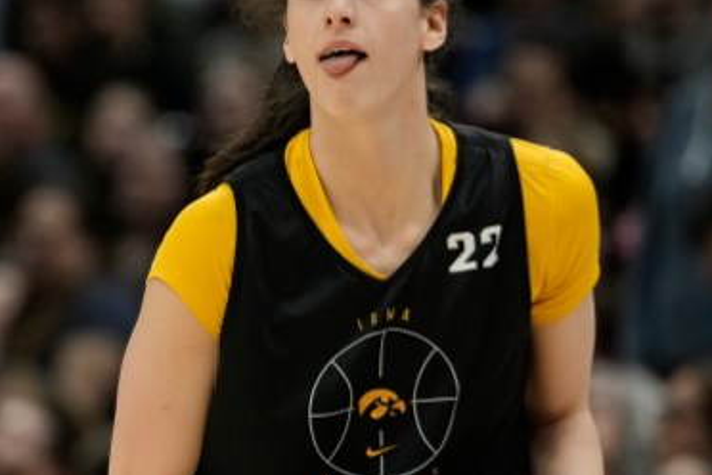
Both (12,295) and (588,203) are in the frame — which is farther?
(12,295)

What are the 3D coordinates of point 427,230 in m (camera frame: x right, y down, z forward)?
(0.12, -0.01, 9.27)

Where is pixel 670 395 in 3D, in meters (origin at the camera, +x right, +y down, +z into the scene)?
(0.97, 0.49, 17.12)

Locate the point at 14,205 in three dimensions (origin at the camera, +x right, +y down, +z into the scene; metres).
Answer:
(-1.50, -0.14, 24.35)

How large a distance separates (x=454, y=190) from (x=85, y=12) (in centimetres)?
1714

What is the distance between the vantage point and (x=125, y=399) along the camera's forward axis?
9.12m

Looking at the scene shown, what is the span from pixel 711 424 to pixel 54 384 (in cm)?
458

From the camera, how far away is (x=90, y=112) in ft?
84.7

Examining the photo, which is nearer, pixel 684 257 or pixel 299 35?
pixel 299 35

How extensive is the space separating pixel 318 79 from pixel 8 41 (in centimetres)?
1842

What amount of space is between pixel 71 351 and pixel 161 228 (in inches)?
120

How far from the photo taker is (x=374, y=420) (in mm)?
9149

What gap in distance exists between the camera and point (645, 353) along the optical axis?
19998 mm

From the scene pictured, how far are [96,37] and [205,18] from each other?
63cm

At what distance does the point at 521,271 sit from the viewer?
30.7 ft

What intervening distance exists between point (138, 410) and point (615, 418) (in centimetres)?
836

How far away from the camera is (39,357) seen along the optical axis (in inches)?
872

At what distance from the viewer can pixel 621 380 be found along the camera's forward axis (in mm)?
17773

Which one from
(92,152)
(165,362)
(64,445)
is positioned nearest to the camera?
(165,362)

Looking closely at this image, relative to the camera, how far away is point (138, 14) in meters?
26.2

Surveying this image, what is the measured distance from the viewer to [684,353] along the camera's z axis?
64.4 feet

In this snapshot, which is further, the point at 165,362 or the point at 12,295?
the point at 12,295

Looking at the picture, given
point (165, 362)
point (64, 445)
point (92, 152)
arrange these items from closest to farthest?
point (165, 362) < point (64, 445) < point (92, 152)
